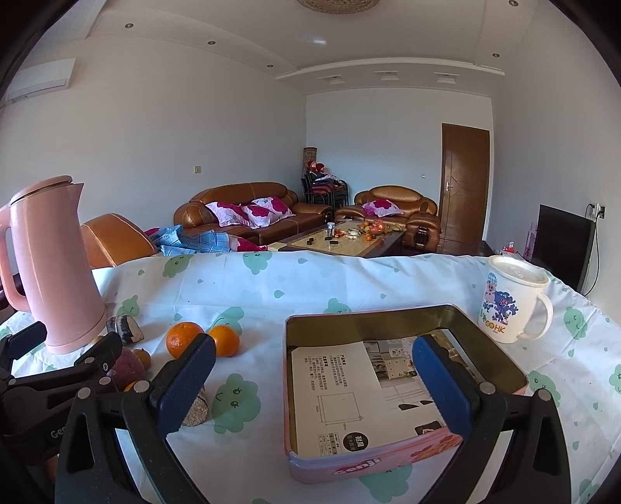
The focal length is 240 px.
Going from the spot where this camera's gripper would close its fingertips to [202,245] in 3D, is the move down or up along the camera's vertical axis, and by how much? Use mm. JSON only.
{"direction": "up", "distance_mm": 176}

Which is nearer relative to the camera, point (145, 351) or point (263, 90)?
point (145, 351)

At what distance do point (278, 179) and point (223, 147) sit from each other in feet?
4.200

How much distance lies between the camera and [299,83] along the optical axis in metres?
3.448

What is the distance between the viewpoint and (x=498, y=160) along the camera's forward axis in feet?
9.092

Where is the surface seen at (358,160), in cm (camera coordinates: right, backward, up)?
(83.6, -407.8, 198.2)

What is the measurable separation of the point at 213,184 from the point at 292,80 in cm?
249.5

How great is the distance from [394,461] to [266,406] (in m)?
0.117

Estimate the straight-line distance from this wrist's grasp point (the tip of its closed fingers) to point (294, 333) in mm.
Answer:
128

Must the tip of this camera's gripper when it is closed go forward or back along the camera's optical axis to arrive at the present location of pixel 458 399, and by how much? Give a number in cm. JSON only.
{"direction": "back", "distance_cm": 6.8}

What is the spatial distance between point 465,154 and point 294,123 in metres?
3.181

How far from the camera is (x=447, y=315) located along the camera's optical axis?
9.66 inches

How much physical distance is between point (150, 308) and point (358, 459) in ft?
1.083

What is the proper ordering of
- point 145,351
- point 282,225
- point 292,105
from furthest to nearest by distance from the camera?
1. point 292,105
2. point 282,225
3. point 145,351

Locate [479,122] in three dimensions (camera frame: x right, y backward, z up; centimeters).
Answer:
(292.8, -284.2, 254.4)

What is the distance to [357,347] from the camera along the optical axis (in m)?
0.253

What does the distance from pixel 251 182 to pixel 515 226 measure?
12.482 ft

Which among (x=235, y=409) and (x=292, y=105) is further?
(x=292, y=105)

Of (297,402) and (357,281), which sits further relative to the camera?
(357,281)

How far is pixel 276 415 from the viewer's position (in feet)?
0.564

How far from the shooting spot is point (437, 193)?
364.6 cm

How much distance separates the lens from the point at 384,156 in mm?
3841

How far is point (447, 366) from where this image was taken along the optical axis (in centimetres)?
7.5

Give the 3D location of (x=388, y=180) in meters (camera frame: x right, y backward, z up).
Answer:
(1.363, -3.956, 1.564)

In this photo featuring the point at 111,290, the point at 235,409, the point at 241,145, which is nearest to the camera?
the point at 235,409

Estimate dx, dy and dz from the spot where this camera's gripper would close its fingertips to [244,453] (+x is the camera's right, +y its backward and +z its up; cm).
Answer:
(-5.3, -0.3, -10.3)

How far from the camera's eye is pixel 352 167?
13.679 ft
